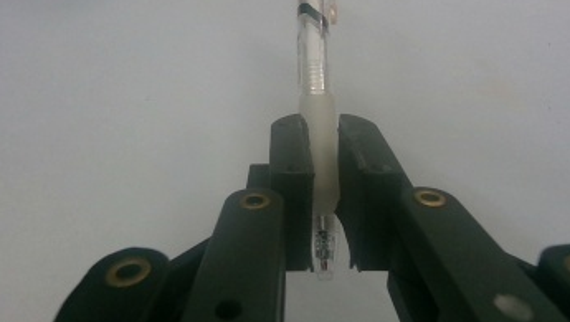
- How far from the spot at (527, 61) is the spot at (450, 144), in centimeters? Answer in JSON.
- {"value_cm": 8}
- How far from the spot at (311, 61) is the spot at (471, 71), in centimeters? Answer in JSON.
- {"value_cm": 13}
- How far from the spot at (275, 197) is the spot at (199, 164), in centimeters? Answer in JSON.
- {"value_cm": 11}
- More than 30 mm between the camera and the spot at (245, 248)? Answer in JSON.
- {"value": true}
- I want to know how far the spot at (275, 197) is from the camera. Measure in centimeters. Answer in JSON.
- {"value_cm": 8}
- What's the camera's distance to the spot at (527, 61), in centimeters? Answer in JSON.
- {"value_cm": 20}
